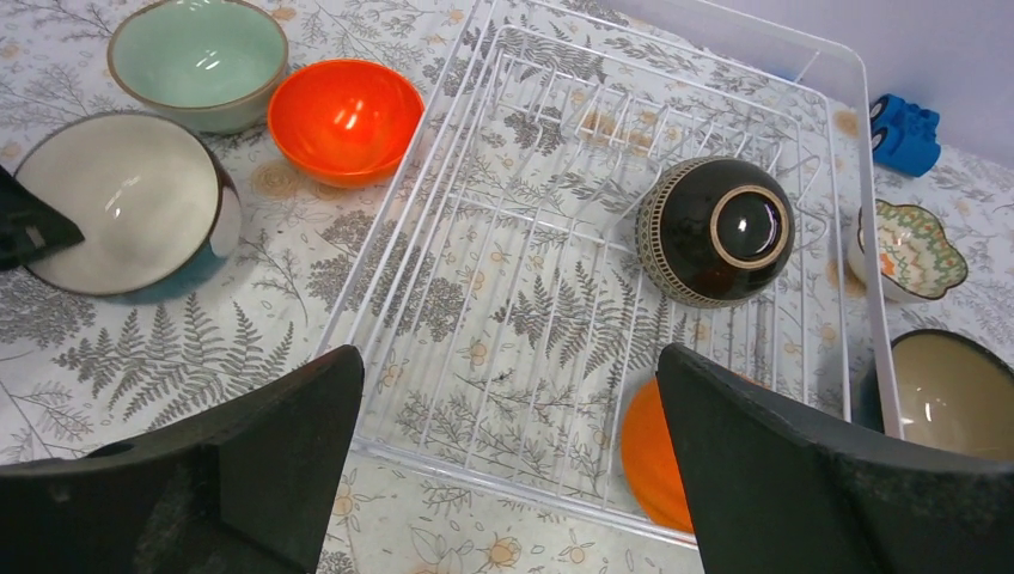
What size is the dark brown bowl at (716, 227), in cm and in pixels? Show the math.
Real size ≈ 9.9 cm
Edge pixels: (638, 235), (793, 228)
Size in the image = √((793 - 638)² + (235 - 228)²) = 155 px
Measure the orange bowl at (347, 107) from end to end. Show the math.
Real size ≈ 10.4 cm
Edge pixels: (278, 87), (406, 151)
Size in the image = √((406 - 278)² + (151 - 87)²) = 143 px
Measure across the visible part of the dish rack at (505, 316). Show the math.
Real size ≈ 40.0 cm
Edge pixels: (390, 191), (845, 315)
Size in the image = √((845 - 390)² + (315 - 191)²) = 472 px
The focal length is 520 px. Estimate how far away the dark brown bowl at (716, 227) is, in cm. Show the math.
Distance from the camera = focal length × real size / size in the image = 520 × 9.9 / 155 = 33.2 cm
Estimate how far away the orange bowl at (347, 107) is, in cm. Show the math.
Distance from the camera = focal length × real size / size in the image = 520 × 10.4 / 143 = 37.8 cm
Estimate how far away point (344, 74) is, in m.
0.404
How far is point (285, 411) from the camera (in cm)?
10.0
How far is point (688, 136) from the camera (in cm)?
50.4
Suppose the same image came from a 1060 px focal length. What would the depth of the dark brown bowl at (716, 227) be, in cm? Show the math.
Distance from the camera = focal length × real size / size in the image = 1060 × 9.9 / 155 = 67.7 cm
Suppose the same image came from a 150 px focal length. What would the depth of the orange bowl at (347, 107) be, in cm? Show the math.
Distance from the camera = focal length × real size / size in the image = 150 × 10.4 / 143 = 10.9 cm
